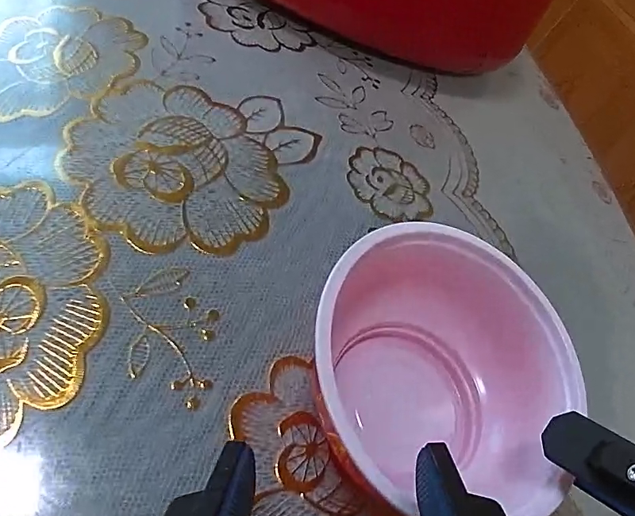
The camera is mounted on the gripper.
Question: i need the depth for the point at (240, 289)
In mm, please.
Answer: It's roughly 203mm from the lens.

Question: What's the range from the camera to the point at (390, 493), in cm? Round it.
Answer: 12cm or so.

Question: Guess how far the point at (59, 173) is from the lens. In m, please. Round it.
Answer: About 0.20m from the camera.

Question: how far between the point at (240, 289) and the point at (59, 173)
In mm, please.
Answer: About 101mm.

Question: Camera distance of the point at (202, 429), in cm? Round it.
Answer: Roughly 17cm.

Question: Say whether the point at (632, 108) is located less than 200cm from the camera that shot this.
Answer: Yes.

